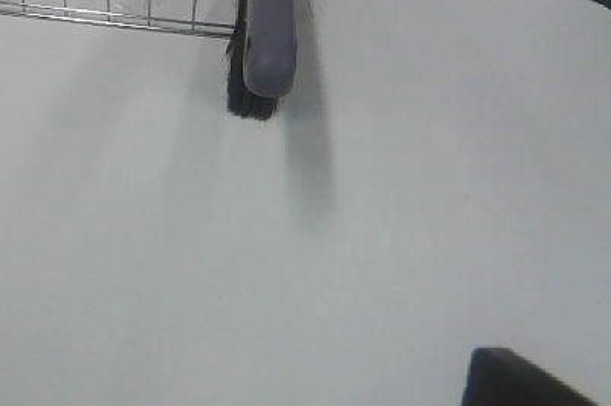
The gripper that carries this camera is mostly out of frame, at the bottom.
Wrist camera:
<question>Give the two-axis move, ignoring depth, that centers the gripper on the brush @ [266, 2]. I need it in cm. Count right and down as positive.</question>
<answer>[+4.8, -2.4]</answer>
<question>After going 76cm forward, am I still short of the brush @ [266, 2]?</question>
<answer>No.</answer>
